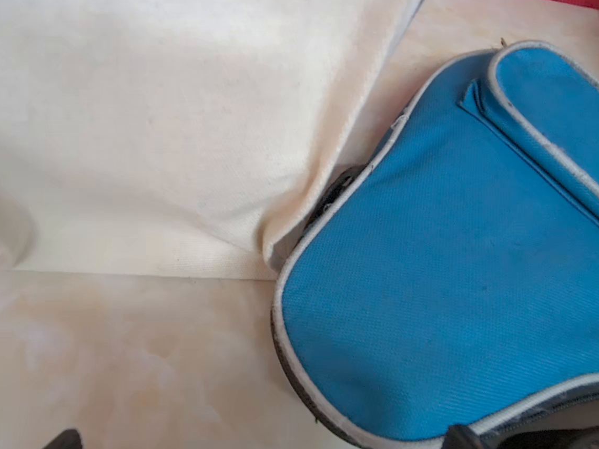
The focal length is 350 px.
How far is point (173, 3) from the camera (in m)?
0.072
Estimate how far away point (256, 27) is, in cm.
7.7
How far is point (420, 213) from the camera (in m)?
0.151
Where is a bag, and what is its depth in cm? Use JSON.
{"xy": [532, 267], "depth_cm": 14.3}
